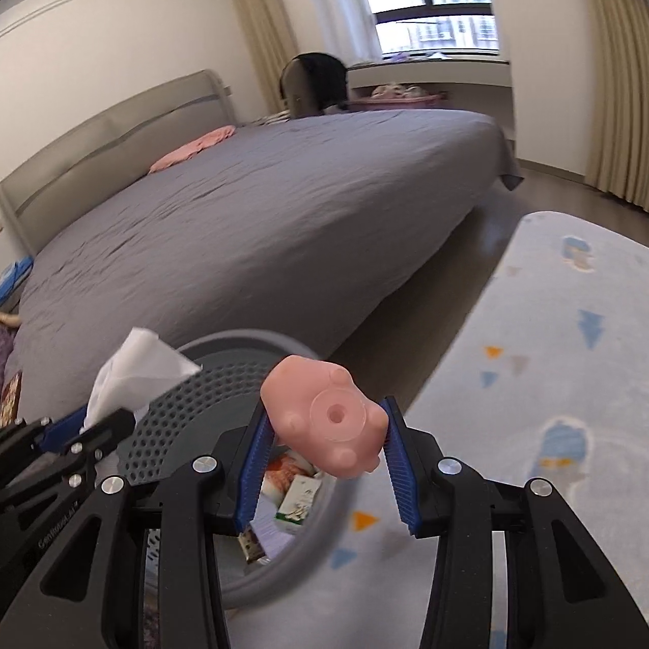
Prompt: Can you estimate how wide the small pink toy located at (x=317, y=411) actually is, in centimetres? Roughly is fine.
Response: 3

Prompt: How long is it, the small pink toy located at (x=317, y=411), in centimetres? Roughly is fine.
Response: 5

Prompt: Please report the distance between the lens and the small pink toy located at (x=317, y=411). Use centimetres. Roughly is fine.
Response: 10

